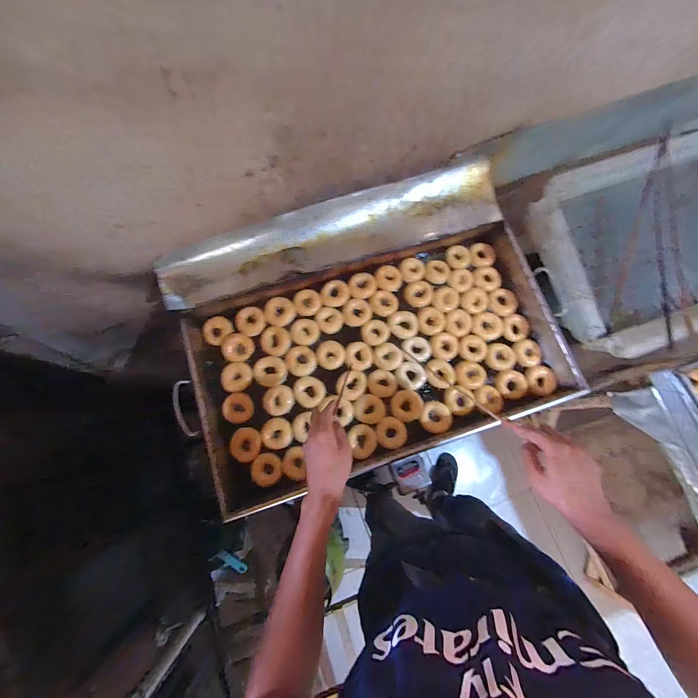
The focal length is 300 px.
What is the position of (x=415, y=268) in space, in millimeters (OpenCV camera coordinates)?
(178, -216, 798)

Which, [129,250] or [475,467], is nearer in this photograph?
[129,250]

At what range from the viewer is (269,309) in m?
0.759

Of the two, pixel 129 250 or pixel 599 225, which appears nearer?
pixel 129 250

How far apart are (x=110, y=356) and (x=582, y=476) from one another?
107.9cm

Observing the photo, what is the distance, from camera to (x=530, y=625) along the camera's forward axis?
0.323 metres

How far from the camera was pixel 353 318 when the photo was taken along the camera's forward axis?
76.9cm

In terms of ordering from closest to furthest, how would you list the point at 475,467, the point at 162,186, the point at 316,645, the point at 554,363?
1. the point at 316,645
2. the point at 162,186
3. the point at 554,363
4. the point at 475,467

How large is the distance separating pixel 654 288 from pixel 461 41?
77.2 centimetres

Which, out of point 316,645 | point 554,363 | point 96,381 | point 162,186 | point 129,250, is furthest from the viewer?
point 96,381

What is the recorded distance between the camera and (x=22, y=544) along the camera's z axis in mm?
421

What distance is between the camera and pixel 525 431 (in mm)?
478

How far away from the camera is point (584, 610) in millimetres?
422

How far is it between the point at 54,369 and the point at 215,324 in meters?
0.415

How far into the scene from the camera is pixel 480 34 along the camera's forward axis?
446 millimetres

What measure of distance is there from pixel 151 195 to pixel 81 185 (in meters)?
0.089

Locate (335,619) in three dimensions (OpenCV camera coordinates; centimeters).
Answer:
(-4.9, 95.7, 104.6)

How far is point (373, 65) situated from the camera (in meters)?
0.439

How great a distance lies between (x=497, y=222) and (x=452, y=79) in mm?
359

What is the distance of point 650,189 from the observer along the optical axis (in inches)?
31.06

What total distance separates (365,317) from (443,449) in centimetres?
99.5

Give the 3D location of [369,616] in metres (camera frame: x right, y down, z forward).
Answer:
(0.033, 0.424, 0.469)

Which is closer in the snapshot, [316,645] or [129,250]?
[316,645]
